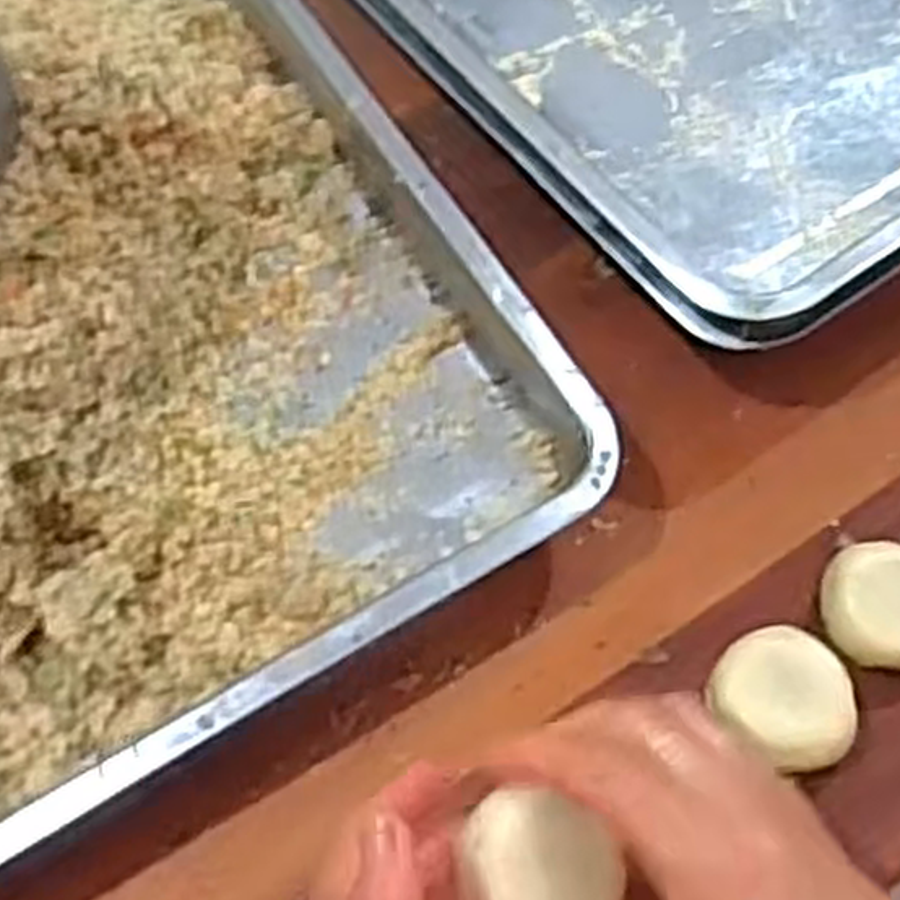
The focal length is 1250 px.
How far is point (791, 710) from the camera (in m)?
0.47
